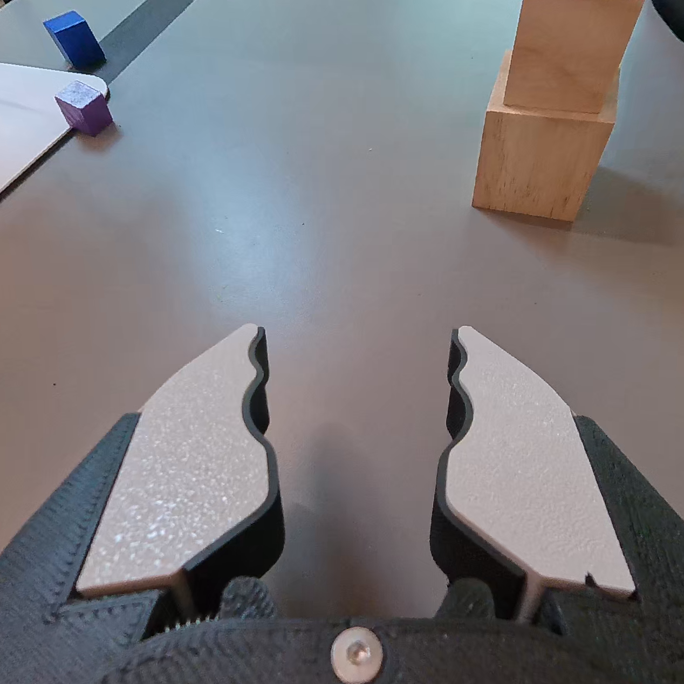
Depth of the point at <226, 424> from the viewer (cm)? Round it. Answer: 9 cm
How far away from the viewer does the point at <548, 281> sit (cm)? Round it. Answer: 20 cm
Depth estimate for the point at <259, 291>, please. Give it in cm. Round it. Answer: 21 cm
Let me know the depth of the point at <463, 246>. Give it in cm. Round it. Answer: 21 cm
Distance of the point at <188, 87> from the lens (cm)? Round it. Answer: 32 cm
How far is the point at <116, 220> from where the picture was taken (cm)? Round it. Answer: 25 cm
